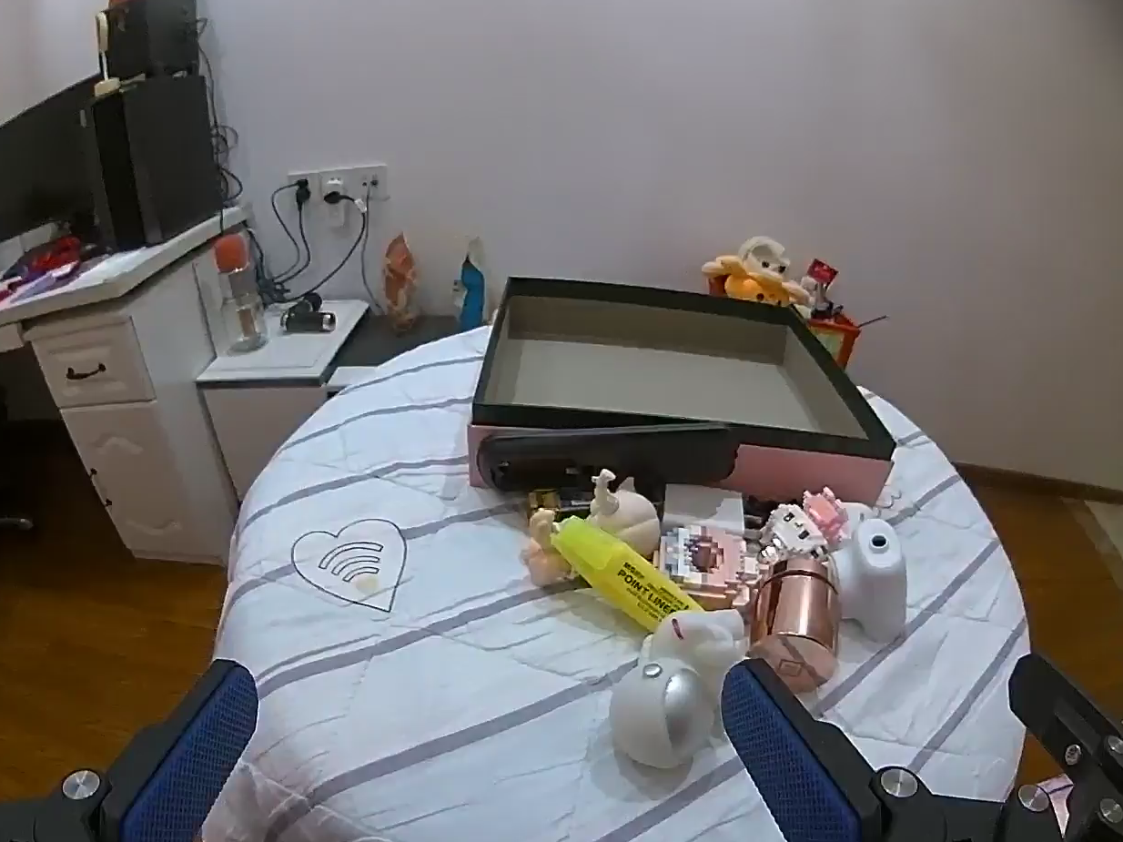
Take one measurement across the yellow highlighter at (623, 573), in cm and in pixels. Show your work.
Real span ≈ 2.6 cm
Opposite edges: (604, 596), (640, 555)
Span in pixels = √((640 − 604)² + (596 − 555)²) = 55 px
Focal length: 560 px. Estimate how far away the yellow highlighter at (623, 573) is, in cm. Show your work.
Depth = focal length × real span ÷ span in pixels = 560 × 2.6 ÷ 55 = 26.5 cm
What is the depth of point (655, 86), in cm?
92.4
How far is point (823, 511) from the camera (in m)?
0.28
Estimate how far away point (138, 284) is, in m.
0.86
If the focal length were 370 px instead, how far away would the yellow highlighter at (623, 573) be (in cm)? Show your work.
Depth = focal length × real span ÷ span in pixels = 370 × 2.6 ÷ 55 = 17.5 cm
